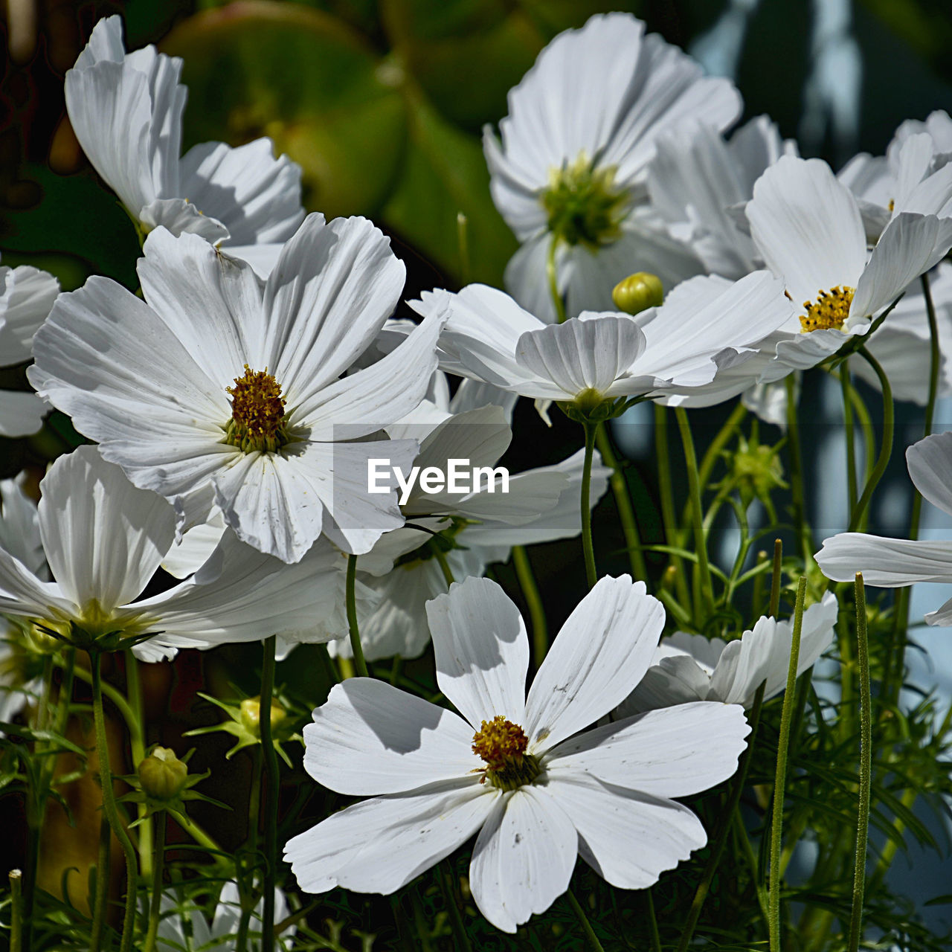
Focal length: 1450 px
Check whether the distance from the camera to the yellow flower center at (256, 413) exceeds 0.1 m. Return JSON. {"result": true}
Estimate how far the white flower petal at (387, 838) lies from the yellow flower center at (256, 413) in the physical scene. [meters] Return JSON. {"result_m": 0.070}
Would the white flower petal at (387, 838) be more than 0.3 m from the camera in this shot? Return JSON. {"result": false}
What's the camera's distance to the white cosmos flower at (513, 758), in meters? Return JSON. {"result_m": 0.231}
Please give distance of pixel (249, 360) from the white cosmos flower at (513, 758). [meters] Return JSON. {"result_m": 0.079}
